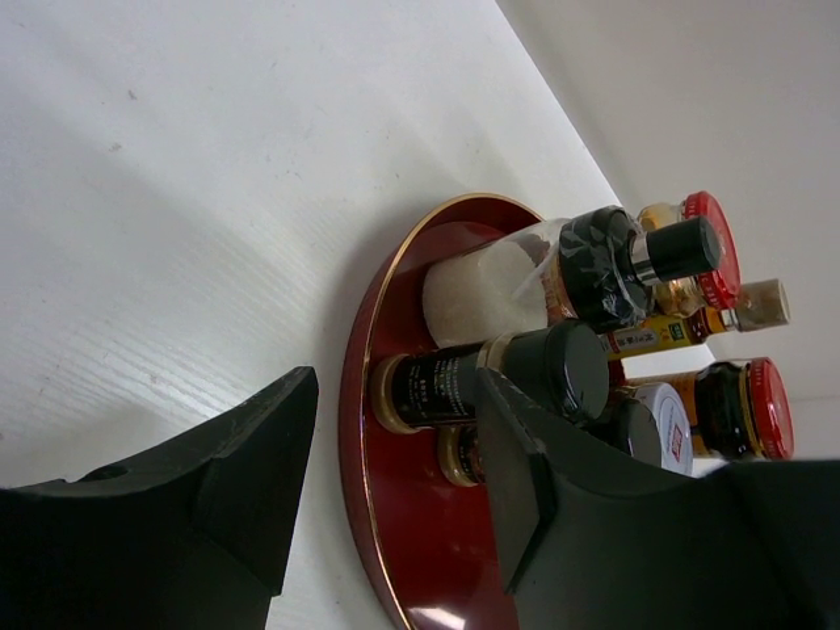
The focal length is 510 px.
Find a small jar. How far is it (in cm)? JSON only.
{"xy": [555, 364], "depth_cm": 18.1}
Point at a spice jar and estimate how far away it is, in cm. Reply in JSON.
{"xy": [591, 268], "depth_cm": 22.2}
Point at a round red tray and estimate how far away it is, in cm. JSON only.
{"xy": [421, 528], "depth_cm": 25.9}
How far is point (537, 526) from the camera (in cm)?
8.1
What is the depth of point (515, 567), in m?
0.098
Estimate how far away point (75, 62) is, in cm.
18.3
